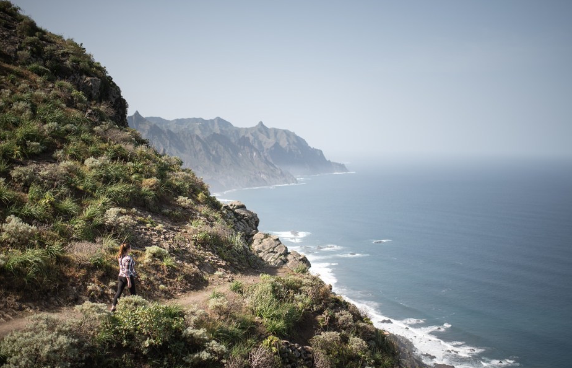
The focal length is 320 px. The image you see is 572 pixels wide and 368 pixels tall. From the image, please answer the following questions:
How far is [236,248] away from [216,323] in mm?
7343

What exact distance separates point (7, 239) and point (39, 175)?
438cm

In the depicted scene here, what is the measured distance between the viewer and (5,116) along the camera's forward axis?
16612mm

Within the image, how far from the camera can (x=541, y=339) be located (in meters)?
52.2

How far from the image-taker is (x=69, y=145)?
17898 mm

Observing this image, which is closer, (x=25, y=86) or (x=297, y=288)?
(x=297, y=288)

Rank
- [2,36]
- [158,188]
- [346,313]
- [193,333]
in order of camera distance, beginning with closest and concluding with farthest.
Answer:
[193,333] < [346,313] < [158,188] < [2,36]

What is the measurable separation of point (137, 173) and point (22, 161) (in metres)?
5.11

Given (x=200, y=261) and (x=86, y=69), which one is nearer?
(x=200, y=261)

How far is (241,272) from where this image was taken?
16032mm

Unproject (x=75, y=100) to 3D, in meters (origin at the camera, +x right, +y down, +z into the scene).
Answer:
(-14.73, -5.90, 22.90)

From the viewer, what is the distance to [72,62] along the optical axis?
26.1m

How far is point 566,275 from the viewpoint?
74.7 m

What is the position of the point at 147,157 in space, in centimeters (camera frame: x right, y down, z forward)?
(-922, -176, 2161)

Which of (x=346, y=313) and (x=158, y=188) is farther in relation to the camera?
(x=158, y=188)

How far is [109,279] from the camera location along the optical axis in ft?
37.0

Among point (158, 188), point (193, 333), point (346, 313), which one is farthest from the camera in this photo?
point (158, 188)

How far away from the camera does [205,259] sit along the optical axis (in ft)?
49.5

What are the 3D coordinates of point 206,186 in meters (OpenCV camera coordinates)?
(-5.93, 0.15, 24.20)

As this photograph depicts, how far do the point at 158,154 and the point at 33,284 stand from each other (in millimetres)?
15933

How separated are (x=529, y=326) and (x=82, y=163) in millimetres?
70950

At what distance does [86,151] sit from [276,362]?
49.8ft

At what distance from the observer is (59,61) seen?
84.5 feet
